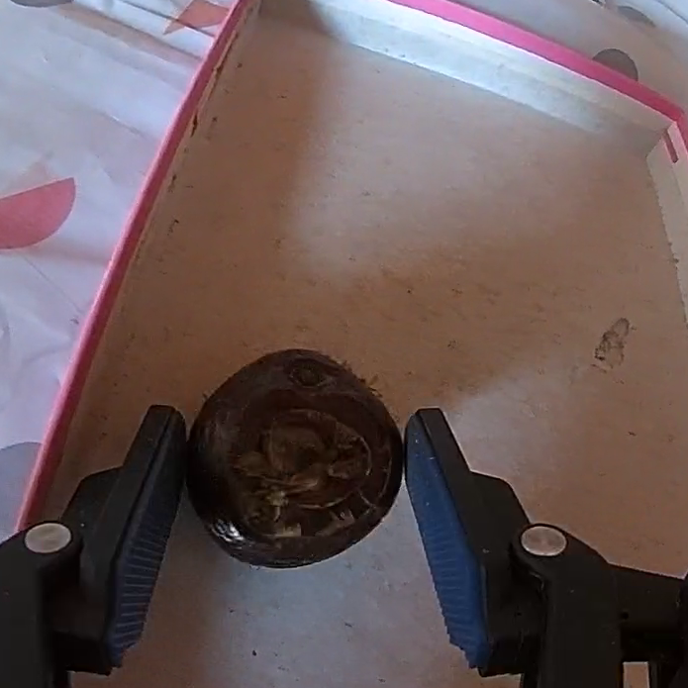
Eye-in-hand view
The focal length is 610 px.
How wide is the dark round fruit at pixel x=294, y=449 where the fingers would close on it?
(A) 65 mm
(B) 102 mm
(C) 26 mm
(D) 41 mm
(D)
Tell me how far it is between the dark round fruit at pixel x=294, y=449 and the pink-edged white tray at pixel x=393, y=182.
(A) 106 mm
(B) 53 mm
(A)
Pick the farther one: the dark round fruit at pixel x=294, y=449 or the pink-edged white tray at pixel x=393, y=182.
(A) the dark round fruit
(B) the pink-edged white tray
(B)
